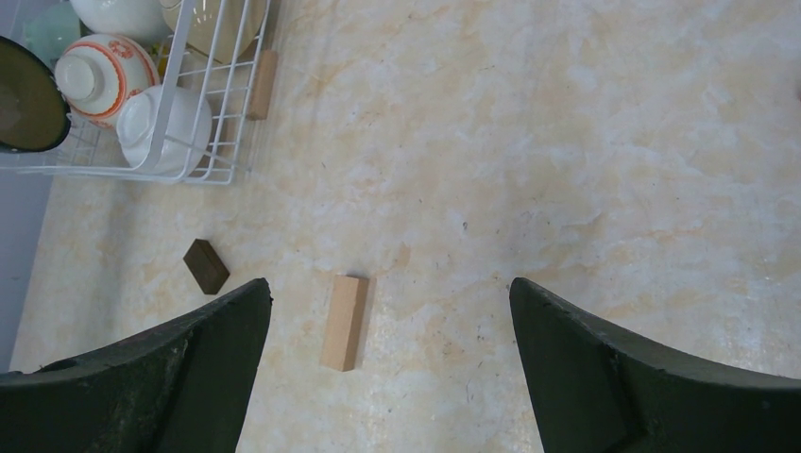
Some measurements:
Input: What distance is the wooden block at (349,294) from the camera at, in mm? Roughly is fine. Tell me briefly.
Output: The z-distance from the camera to the wooden block at (349,294) is 333 millimetres.
Input: Along the viewing direction, how far away is the white bowl at (104,71), in mm? Roughly is fine. Tell me briefly.
Output: The white bowl at (104,71) has a depth from the camera of 444 millimetres.
Input: Could you tell me the width of the wooden block at (349,294), in mm? Roughly is fine. Tell me briefly.
Output: A gripper closing on the wooden block at (349,294) needs an opening of about 28 millimetres.
Input: The wooden block at (349,294) — real length, in mm? Roughly is fine. Tell me briefly.
Output: A ruler laid along the wooden block at (349,294) would read about 74 millimetres.
